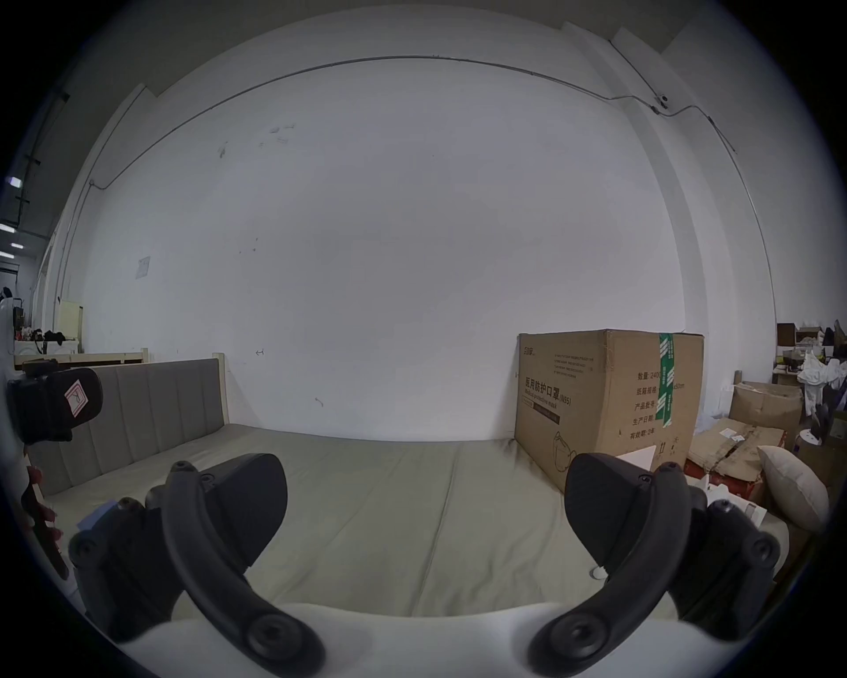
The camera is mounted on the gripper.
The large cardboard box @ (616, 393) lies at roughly 50.0 centimetres from the camera.
